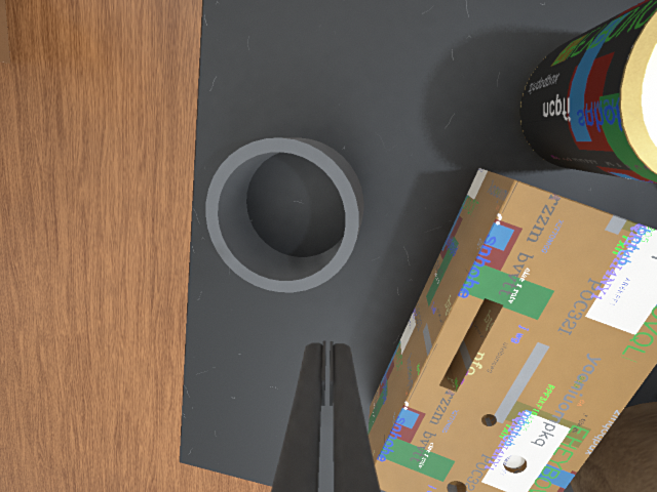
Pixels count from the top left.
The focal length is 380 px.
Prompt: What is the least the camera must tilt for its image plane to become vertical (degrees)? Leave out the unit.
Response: 72

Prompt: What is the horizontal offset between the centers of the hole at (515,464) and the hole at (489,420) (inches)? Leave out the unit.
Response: 1.3

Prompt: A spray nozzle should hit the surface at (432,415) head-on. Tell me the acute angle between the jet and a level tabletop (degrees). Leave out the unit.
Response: 90

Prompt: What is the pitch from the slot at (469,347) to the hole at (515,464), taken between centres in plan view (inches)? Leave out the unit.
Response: 3.1

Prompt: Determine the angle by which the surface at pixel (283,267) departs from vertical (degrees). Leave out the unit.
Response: 0

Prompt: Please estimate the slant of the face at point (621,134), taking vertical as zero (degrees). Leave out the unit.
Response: 1

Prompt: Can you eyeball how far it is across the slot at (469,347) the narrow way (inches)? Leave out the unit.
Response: 0.4

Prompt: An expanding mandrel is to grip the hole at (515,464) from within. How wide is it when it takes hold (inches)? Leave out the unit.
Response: 0.5

